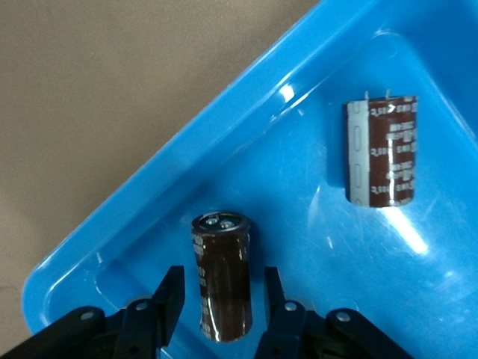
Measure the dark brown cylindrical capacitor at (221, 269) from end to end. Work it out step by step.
Real size ≈ 6.5 cm
Edge pixels: (220, 211), (223, 341)
Apparent size = √((223 − 220)² + (341 − 211)²) = 130 px
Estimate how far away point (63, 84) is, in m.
0.147
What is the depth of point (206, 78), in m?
0.143
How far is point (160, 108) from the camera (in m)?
0.148
